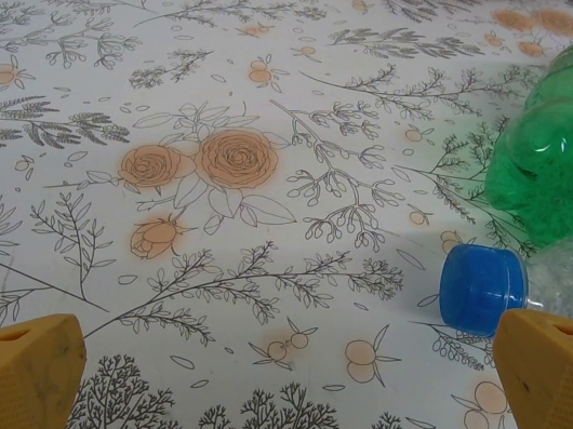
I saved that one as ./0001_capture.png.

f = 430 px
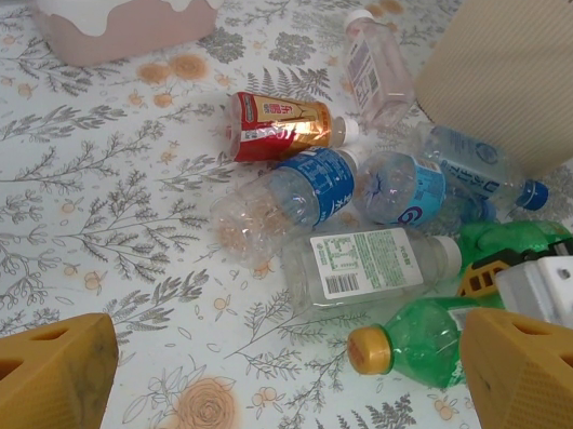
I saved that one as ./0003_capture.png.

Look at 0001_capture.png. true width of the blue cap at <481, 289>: 1.1 inches
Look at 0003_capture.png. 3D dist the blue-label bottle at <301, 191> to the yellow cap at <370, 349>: 5.2 inches
